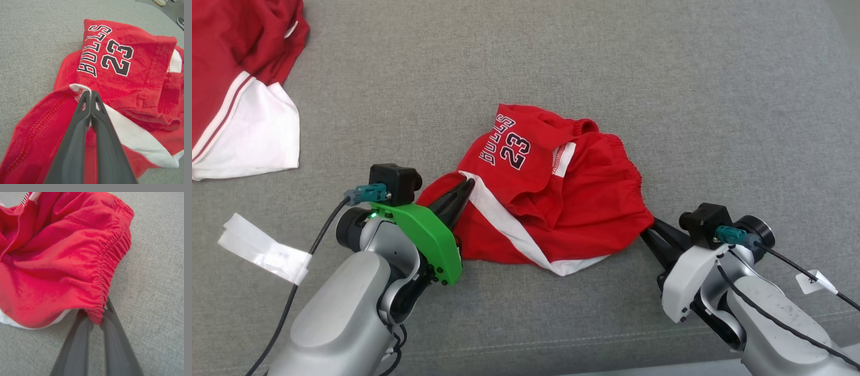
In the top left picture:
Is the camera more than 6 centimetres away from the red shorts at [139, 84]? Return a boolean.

True

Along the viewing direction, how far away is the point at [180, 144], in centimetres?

Somewhere near 15 centimetres.

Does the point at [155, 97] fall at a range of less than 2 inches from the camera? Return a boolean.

False

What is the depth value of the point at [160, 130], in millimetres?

Estimated at 138 millimetres.

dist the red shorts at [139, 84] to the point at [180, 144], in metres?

Best guess: 0.09 metres.

